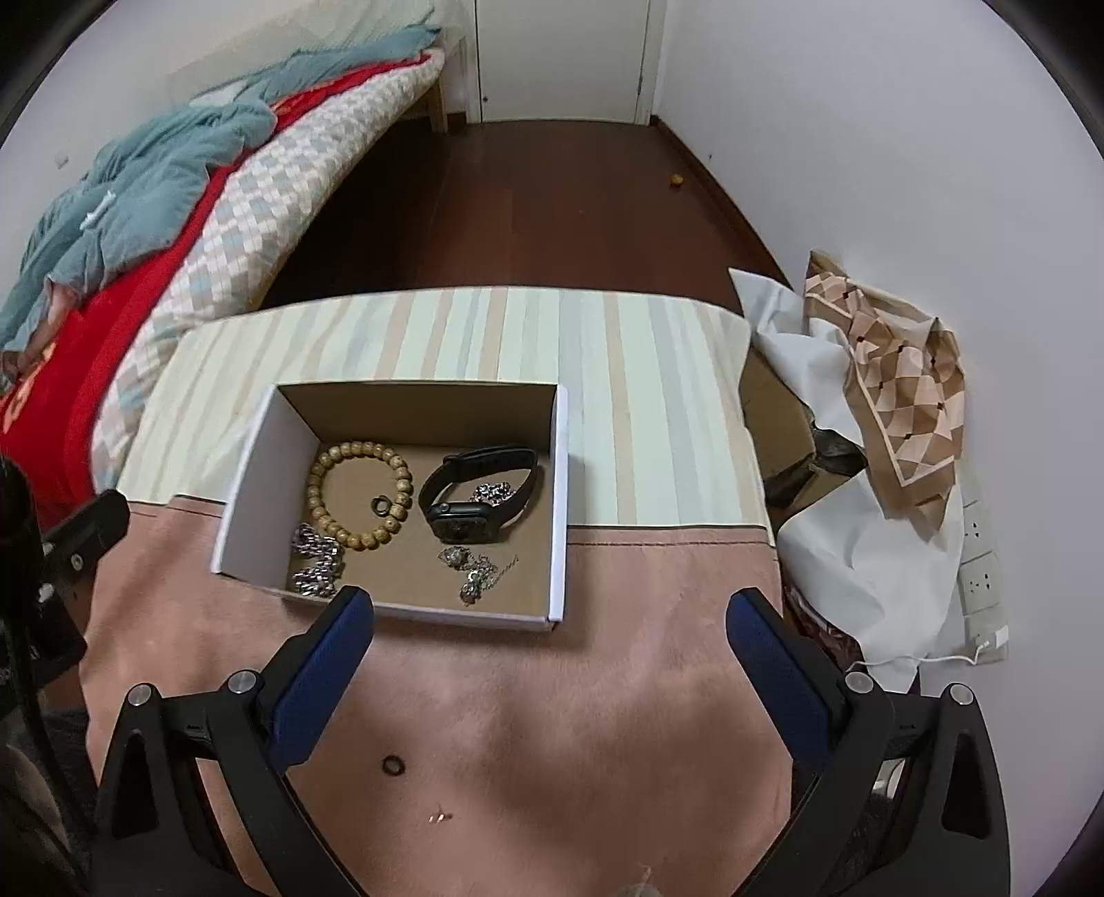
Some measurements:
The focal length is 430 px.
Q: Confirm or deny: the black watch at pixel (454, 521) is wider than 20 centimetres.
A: No.
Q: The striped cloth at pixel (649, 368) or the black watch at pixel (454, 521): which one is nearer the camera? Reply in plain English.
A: Closer: the black watch
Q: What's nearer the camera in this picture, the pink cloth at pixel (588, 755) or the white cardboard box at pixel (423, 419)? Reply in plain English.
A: I'd say the pink cloth.
